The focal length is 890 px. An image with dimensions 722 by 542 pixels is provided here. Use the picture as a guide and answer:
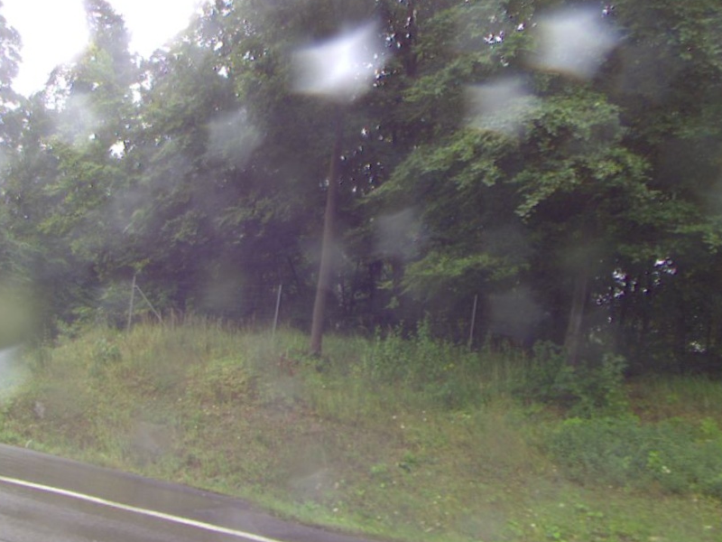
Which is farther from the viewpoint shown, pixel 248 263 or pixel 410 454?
pixel 248 263

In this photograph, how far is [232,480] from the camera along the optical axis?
546 inches

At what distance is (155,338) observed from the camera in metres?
21.5

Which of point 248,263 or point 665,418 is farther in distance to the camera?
point 248,263

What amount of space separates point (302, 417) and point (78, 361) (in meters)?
6.83

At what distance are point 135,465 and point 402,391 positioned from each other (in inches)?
217

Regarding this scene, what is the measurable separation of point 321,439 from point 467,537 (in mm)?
3987

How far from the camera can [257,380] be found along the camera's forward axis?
16.6 meters

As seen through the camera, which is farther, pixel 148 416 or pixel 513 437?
pixel 148 416

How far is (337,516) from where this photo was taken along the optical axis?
40.1ft

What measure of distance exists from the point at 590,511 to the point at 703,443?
130 inches

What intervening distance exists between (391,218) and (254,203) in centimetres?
382

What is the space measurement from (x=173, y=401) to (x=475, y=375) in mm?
6077

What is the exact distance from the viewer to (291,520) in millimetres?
12023

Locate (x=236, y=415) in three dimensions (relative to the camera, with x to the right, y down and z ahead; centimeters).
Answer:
(-230, 256, 1624)

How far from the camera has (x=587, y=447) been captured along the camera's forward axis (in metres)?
14.3

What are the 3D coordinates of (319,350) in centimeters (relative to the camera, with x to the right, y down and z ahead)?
(-97, 171, 1992)

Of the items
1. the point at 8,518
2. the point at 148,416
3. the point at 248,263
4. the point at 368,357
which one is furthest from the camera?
the point at 248,263

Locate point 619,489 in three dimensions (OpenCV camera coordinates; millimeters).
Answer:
(3738, 3095, 13443)

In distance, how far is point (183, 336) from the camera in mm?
21293

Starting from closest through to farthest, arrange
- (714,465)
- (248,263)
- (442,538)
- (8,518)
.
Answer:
1. (8,518)
2. (442,538)
3. (714,465)
4. (248,263)

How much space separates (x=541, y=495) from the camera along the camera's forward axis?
43.2 ft

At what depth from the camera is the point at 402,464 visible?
14.2m
